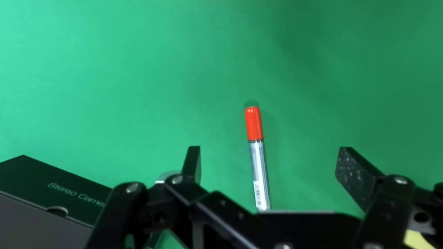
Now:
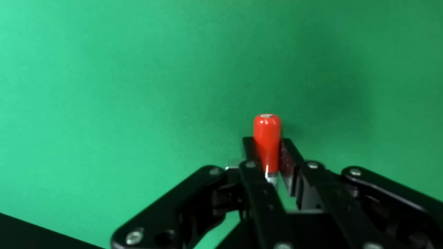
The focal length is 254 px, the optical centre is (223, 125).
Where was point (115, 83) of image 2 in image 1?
[153, 88]
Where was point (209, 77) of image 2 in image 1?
[210, 86]
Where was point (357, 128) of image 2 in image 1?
[295, 118]
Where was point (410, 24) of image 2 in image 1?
[321, 60]
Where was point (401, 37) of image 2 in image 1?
[317, 66]
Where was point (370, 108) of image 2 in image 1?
[302, 106]
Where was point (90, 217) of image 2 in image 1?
[129, 173]
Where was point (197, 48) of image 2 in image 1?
[203, 69]
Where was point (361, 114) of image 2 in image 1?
[297, 110]
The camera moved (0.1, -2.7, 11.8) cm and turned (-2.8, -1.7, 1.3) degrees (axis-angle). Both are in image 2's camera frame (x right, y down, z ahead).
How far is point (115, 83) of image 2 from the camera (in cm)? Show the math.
In image 1: (153, 88)
Lens distortion: small
With the camera's turn undone = (153, 88) rotated by (2.8, 1.7, -1.3) degrees = (160, 77)
Parallax in x = 160 - 115 = 45 px
Pixels from centre = 160 - 223 = -63 px
Depth = (focal length · move right - pixels from centre · move ahead) / parallax = (254 · 0.1 - (-63) · 11.8) / 45 = (25.4 - (-743.4)) / 45 = 768.8 / 45 = 17.1 cm
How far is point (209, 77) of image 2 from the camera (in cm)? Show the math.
In image 1: (210, 86)
Lens distortion: small
With the camera's turn undone = (210, 86) rotated by (2.8, 1.7, -1.3) degrees = (216, 73)
Parallax in x = 216 - 209 = 7 px, too small to triangulate
Depth ≈ 17.0 cm
